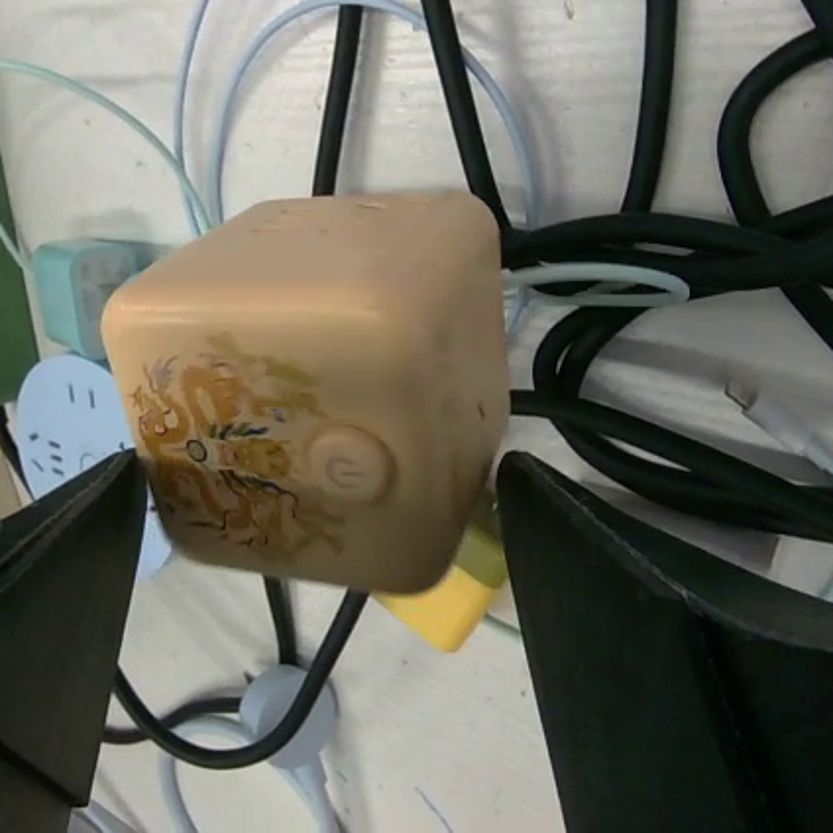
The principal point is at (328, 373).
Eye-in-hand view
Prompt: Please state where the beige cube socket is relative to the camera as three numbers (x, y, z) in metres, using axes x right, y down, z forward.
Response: [-0.002, 0.006, 0.120]

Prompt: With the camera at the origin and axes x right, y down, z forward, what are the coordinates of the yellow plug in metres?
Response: [0.037, 0.071, 0.231]

